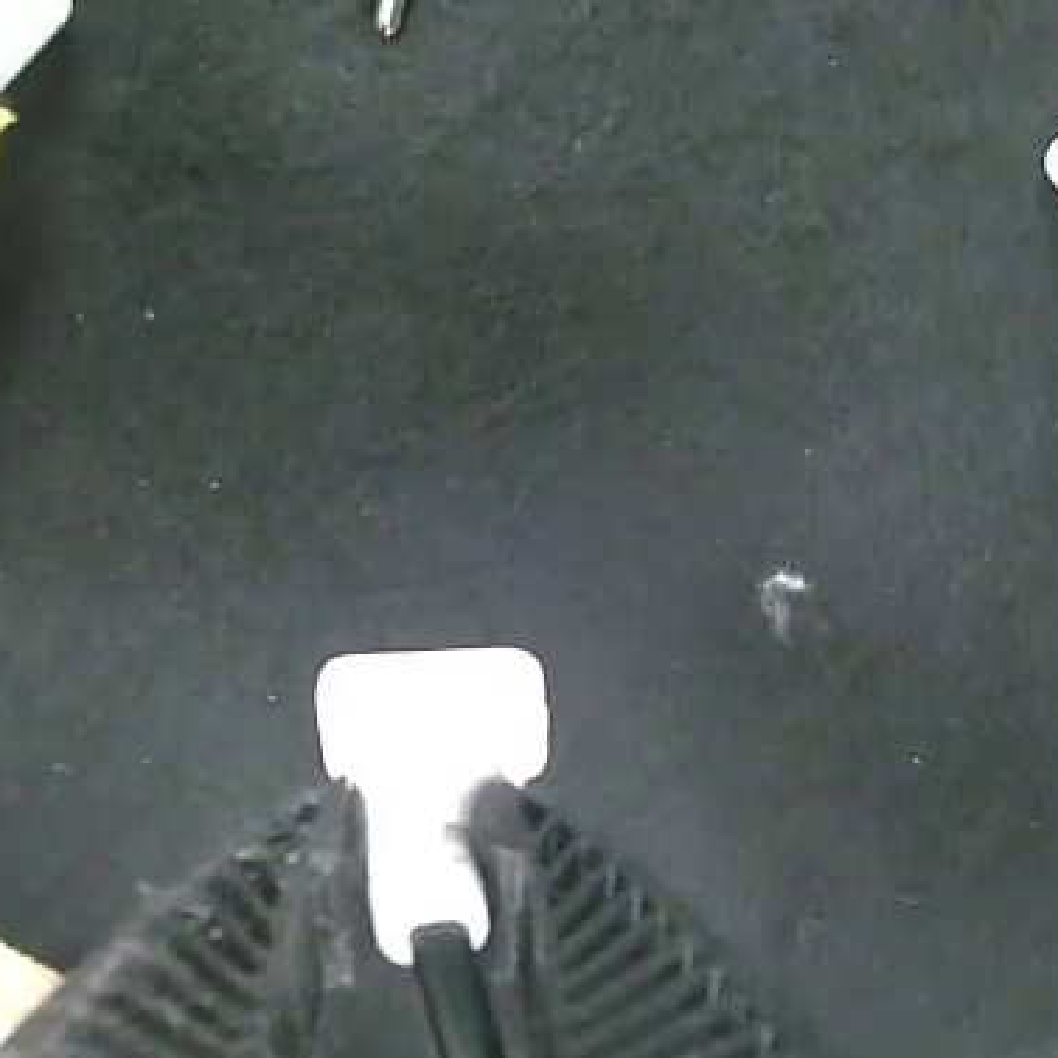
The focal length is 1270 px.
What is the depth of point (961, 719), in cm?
26.4
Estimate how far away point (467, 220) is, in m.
0.22
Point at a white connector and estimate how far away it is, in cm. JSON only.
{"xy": [433, 725], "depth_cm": 13.8}
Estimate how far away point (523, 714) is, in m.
0.14
